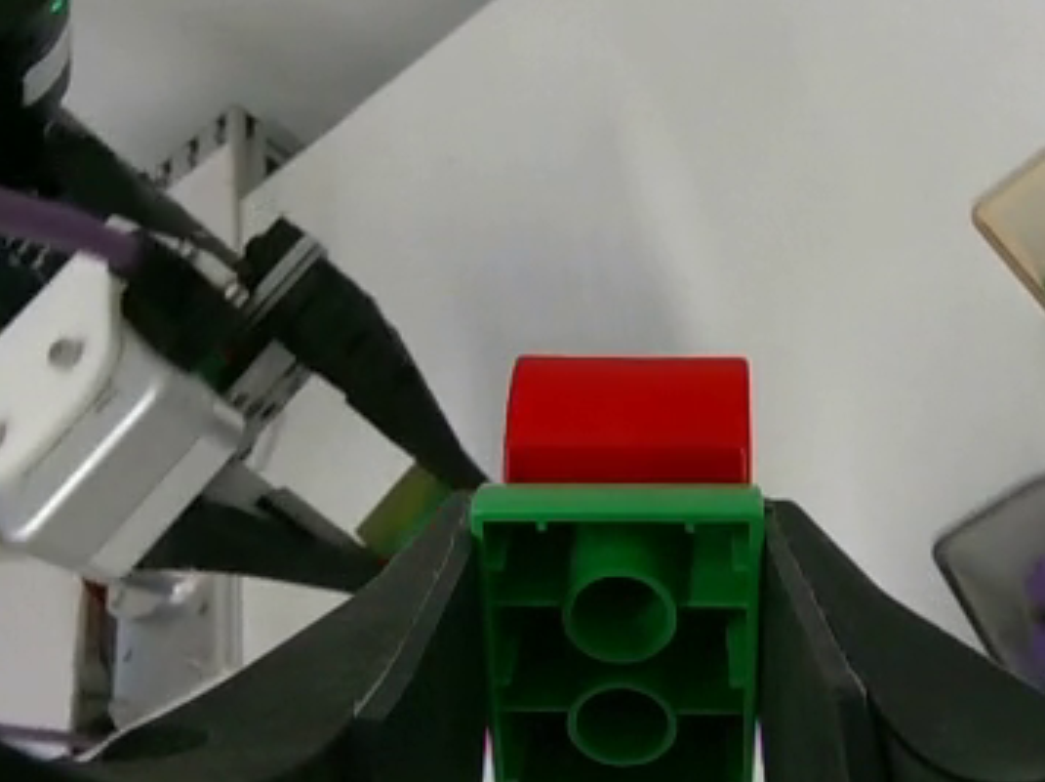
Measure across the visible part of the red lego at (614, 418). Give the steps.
Real size ≈ 3.1 cm
Edge pixels: (507, 418), (750, 418)
Size in pixels = 750 − 507 = 243 px
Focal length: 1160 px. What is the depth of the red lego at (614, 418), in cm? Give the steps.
Distance from the camera = focal length × real size ÷ size in pixels = 1160 × 3.1 ÷ 243 = 14.8 cm
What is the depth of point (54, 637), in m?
0.667
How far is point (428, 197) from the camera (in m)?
0.652
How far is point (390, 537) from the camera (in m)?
0.344
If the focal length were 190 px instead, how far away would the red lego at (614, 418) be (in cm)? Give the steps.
Distance from the camera = focal length × real size ÷ size in pixels = 190 × 3.1 ÷ 243 = 2.4 cm
